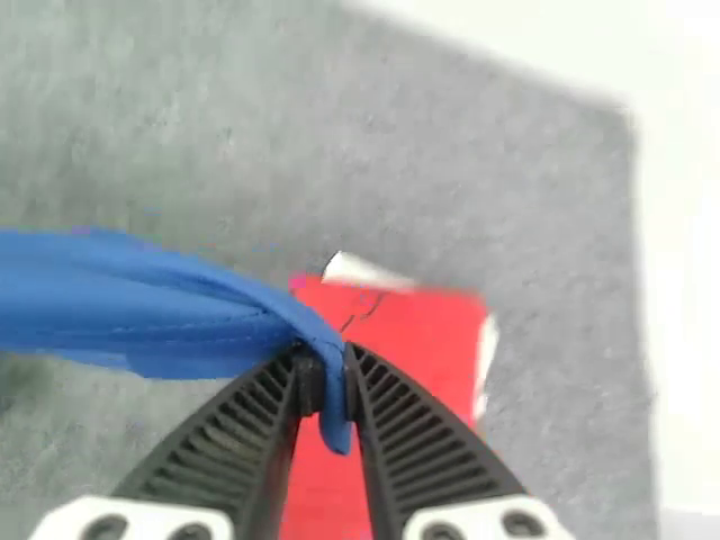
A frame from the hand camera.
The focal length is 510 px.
How far away does the red shirt at [394, 338] sit from the point where this was shot? A rough figure will do. Use a full sentence.
The distance between the lens and the red shirt at [394, 338] is 0.36 meters.

What's the depth to the point at [458, 70]? A rough figure will do. Answer in a sentence.
The distance from the camera to the point at [458, 70] comes out to 0.49 meters.

For this image, is the camera closer to the point at [222, 425] or not, when compared with the point at [272, 83]?
yes

I'd like to know the distance between the point at [313, 218] and the red shirt at [394, 338]. A rough figure will do. Use a full sentence.
The distance separating the point at [313, 218] and the red shirt at [394, 338] is roughly 0.11 meters.

If you measured from the camera, would the point at [313, 218] or the point at [182, 518] be closer? Use a full sentence.
When the point at [313, 218] and the point at [182, 518] are compared by distance to the camera, the closer is the point at [182, 518].

